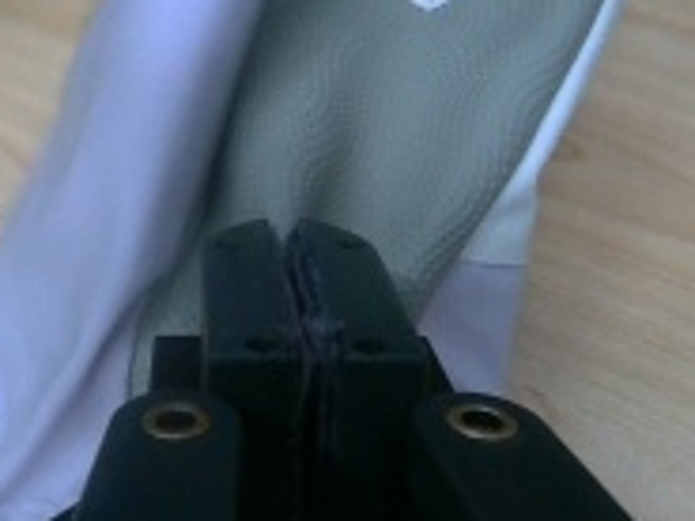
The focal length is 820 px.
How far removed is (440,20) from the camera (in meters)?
0.164

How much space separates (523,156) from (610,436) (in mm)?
54

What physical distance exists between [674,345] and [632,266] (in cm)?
1.9

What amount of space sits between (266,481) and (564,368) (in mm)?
101

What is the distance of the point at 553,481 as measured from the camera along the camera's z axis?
68 mm

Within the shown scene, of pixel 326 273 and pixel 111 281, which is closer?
pixel 326 273

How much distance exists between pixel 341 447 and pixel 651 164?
141 millimetres

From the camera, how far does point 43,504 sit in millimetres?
142

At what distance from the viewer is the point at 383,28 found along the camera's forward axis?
165 millimetres

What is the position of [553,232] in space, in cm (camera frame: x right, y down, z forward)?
(4.3, -0.6, 18.6)

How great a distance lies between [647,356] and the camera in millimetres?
171

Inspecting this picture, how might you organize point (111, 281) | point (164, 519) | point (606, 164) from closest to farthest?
point (164, 519)
point (111, 281)
point (606, 164)

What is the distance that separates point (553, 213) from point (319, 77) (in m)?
0.063

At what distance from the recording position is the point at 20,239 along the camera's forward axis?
0.528 feet

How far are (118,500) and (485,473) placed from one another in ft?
0.095

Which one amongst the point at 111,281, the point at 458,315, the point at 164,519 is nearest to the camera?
the point at 164,519

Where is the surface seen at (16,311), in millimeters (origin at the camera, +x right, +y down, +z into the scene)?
(-65, 10, 155)

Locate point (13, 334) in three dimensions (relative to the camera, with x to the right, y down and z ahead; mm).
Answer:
(-66, 15, 154)

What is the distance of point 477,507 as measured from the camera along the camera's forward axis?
0.064 metres

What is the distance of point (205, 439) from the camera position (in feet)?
0.225

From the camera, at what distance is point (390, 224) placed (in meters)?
0.152

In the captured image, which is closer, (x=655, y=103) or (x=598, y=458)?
(x=598, y=458)

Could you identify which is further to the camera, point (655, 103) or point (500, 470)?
point (655, 103)
